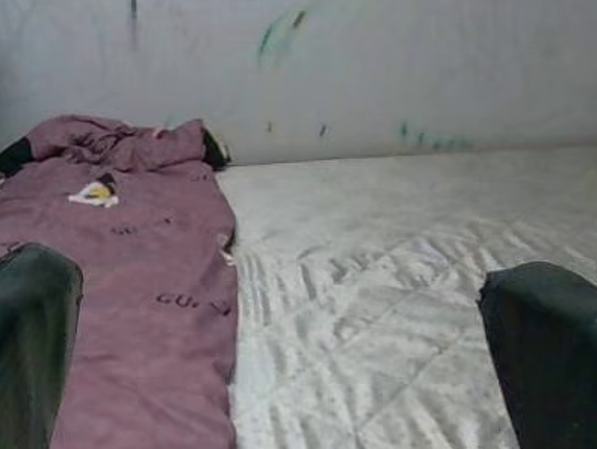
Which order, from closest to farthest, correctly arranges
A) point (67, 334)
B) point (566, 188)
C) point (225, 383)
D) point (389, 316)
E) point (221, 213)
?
point (67, 334)
point (225, 383)
point (389, 316)
point (221, 213)
point (566, 188)

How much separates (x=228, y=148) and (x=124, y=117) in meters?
0.236

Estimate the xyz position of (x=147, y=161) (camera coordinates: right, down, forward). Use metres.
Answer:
(-0.302, -0.126, 1.205)

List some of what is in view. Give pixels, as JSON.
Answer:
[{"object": "marked white wall", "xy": [354, 3]}]

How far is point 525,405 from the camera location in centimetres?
9.4

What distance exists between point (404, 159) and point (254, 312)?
28.70 inches

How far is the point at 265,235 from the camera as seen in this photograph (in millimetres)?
961

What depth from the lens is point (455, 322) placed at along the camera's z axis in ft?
2.312

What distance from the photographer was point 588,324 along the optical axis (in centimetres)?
7.9

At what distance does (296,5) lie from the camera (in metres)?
1.286

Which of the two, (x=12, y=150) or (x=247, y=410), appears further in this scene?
(x=12, y=150)

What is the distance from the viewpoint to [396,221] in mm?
1005

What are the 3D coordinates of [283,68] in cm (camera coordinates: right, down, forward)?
(-3.6, -32.9, 132.3)

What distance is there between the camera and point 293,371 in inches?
24.31

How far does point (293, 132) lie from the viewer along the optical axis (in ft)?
4.493

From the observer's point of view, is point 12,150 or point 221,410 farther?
point 12,150

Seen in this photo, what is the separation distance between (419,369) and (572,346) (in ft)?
1.837

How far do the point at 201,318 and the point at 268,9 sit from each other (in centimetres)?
81.3
